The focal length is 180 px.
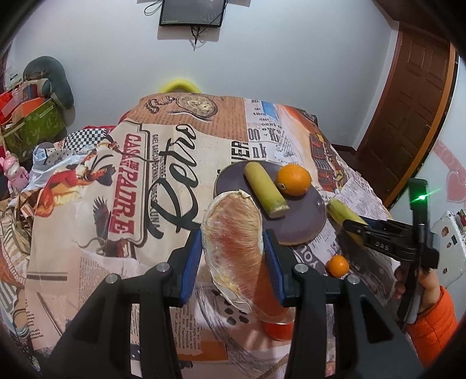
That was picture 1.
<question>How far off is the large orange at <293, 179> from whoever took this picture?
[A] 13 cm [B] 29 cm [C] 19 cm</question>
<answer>[B] 29 cm</answer>
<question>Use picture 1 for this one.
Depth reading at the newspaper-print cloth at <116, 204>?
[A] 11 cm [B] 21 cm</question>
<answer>[B] 21 cm</answer>
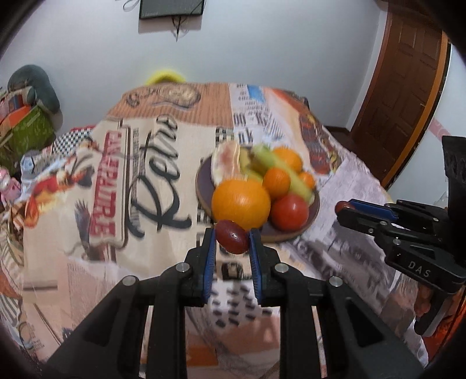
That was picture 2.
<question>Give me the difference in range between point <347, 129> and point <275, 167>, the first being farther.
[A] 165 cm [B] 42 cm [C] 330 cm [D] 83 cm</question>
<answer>[A] 165 cm</answer>
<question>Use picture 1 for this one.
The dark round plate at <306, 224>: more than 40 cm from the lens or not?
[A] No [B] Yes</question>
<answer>[A] No</answer>
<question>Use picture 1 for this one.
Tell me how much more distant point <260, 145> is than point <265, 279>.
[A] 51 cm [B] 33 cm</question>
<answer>[B] 33 cm</answer>
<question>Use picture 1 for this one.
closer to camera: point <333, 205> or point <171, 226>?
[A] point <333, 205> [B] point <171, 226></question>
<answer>[B] point <171, 226></answer>
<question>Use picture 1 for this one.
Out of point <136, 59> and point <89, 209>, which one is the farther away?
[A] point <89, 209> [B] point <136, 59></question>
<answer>[B] point <136, 59></answer>
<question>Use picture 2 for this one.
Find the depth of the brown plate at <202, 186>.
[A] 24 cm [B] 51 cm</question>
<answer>[A] 24 cm</answer>
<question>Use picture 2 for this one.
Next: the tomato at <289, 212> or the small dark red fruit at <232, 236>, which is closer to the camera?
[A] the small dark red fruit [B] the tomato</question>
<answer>[A] the small dark red fruit</answer>
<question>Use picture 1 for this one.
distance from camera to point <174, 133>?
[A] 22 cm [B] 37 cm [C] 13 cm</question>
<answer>[B] 37 cm</answer>
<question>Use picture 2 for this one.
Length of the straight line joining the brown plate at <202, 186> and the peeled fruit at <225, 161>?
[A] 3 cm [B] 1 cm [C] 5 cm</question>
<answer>[C] 5 cm</answer>
